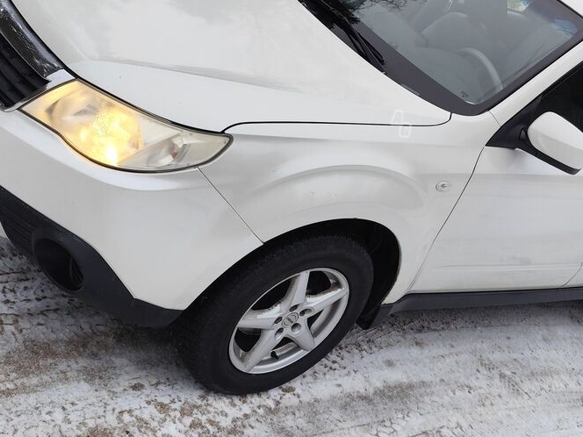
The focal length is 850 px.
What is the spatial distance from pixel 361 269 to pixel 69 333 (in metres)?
1.14

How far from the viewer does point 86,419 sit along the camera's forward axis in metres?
3.08

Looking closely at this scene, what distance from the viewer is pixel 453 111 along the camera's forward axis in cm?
310

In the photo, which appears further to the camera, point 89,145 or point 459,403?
point 459,403

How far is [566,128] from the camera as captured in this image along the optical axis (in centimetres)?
307

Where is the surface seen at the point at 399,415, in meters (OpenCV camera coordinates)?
(0.47, 0.83, 3.69)

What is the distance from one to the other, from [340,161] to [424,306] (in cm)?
107

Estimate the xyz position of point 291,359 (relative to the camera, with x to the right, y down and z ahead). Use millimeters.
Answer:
(11, 534, 3369)

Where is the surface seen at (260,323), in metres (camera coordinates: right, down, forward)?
(-0.10, 0.36, 3.10)

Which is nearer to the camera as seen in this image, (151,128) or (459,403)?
(151,128)

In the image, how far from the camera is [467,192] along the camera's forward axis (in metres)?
3.19

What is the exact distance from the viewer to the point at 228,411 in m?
3.32

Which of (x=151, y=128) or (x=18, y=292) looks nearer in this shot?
(x=151, y=128)

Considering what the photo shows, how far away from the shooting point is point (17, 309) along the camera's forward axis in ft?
11.2

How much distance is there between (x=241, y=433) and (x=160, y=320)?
2.04 ft

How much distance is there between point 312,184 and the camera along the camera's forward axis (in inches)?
109

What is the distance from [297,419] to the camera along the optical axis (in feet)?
11.3

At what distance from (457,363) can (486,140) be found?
1420 mm

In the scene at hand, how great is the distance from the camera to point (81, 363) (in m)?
3.30

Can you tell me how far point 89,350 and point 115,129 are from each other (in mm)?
1047

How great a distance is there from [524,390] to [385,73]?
1.90 m
